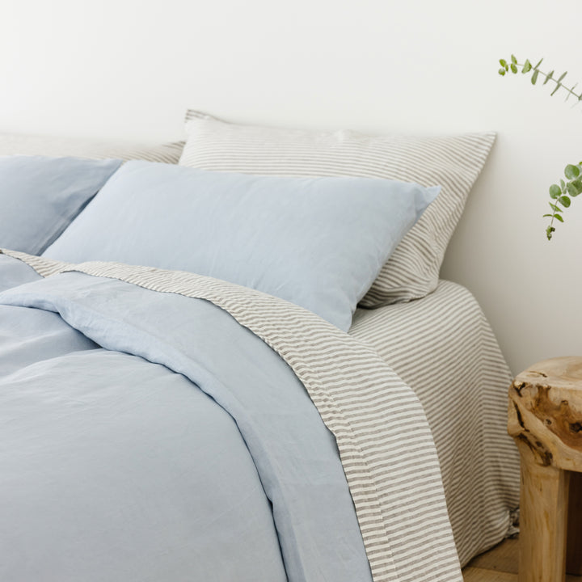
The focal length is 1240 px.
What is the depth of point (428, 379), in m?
2.405
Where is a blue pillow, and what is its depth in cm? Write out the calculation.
Pixel: (251, 229)
Edge pixels: (77, 220), (400, 236)
Size in the image = sqrt((400 - 77)^2 + (236 - 220)^2) = 323 px
Actual size: about 64.4 cm
Distance = focal length * actual size / size in the image = 1240 * 64.4 / 323 = 247.2 cm
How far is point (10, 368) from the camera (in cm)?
197.8
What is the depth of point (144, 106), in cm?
331.2
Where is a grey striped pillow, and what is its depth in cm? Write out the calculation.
Pixel: (359, 161)
Edge pixels: (187, 122), (458, 214)
Size in the image = sqrt((458 - 187)^2 + (214 - 122)^2) = 286 px
Actual size: about 63.6 cm
Distance = focal length * actual size / size in the image = 1240 * 63.6 / 286 = 275.7 cm
